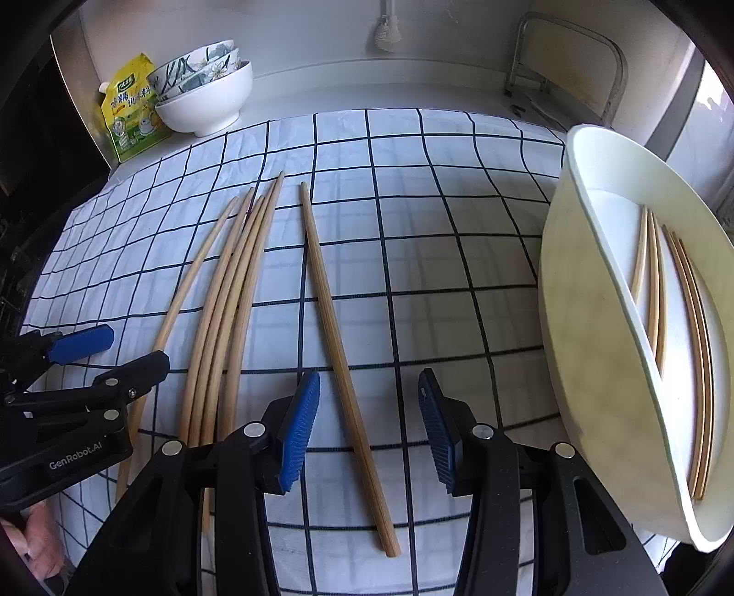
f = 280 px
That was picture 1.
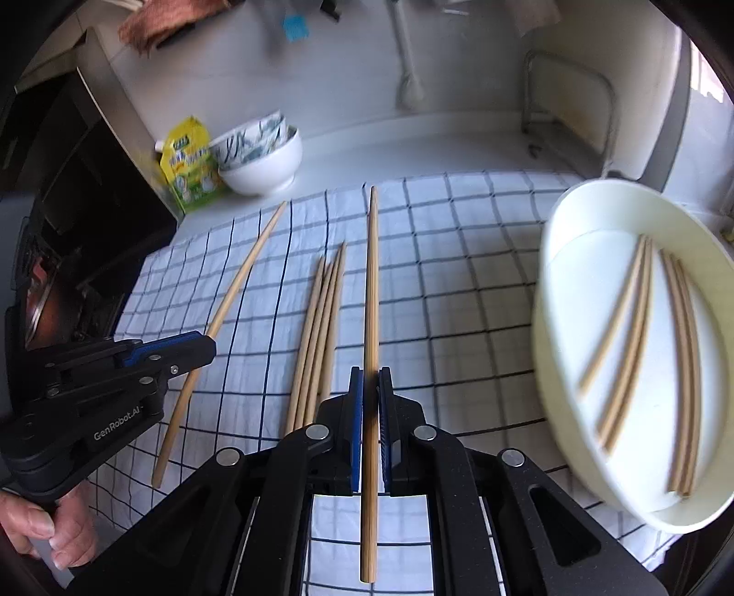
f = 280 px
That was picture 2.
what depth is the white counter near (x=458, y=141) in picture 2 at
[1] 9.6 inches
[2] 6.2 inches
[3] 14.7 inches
3
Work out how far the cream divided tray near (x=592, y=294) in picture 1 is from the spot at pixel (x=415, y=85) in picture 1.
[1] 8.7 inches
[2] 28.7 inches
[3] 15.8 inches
3
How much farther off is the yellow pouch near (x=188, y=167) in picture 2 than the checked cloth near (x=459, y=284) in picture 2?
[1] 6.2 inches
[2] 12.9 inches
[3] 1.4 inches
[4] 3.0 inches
1
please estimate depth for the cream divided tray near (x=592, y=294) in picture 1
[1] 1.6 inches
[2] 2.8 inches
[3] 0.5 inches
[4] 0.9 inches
2
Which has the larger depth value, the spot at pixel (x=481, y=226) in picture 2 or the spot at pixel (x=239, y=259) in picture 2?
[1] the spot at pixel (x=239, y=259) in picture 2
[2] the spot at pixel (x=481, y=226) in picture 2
1
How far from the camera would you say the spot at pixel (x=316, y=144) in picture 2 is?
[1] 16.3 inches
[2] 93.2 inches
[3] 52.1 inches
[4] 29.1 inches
1
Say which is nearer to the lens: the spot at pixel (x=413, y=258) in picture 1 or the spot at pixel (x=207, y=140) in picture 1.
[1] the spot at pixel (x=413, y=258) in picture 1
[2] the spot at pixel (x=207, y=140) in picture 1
1
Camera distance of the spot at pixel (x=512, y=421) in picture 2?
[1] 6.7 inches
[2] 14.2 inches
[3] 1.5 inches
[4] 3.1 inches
1
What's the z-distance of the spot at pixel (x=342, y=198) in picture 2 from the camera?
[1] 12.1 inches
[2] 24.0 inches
1
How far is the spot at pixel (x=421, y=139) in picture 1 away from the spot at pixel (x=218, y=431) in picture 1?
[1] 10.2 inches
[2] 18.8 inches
1
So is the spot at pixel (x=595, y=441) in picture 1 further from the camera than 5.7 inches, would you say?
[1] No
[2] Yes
1
